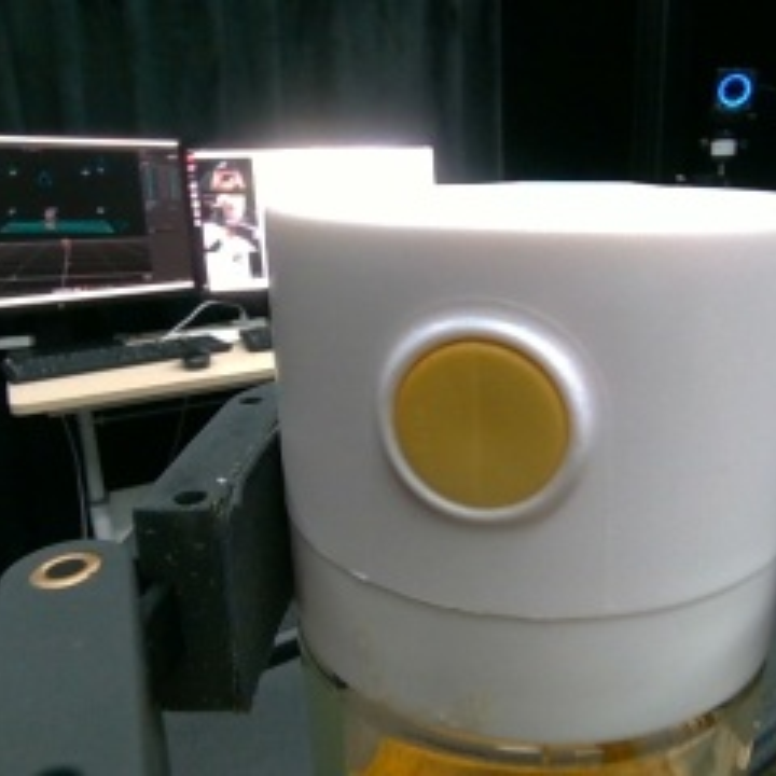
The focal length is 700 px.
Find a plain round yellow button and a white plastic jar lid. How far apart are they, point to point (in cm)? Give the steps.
Plain round yellow button: at (483, 425), depth ≈ 6.0 cm
White plastic jar lid: at (554, 444), depth ≈ 5.9 cm
Gap across the image ≈ 0.6 cm
Depth gap = 6.0 − 5.9 = 0.1 cm
Total distance = √(gap across the image² + depth gap²) = √(0.6² + 0.1²) = 0.6 cm
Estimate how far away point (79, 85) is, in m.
1.96
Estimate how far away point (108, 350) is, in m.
1.68
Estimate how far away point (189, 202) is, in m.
1.95
